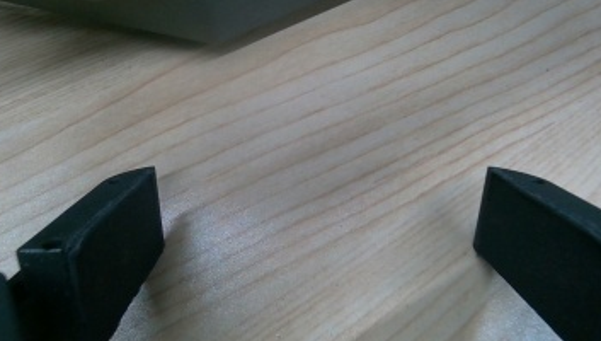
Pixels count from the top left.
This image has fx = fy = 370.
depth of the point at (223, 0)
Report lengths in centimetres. It's roughly 9.4 centimetres from the lens.
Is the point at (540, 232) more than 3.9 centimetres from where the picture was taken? Yes.
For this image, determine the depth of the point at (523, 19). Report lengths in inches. Estimated at 5.1 inches.
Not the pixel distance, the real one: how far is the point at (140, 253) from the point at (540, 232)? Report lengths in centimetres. Close to 7.3 centimetres.
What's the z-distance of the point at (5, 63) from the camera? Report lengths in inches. Somewhere near 4.4 inches.
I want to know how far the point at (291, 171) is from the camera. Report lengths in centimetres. Estimated at 9.8 centimetres.
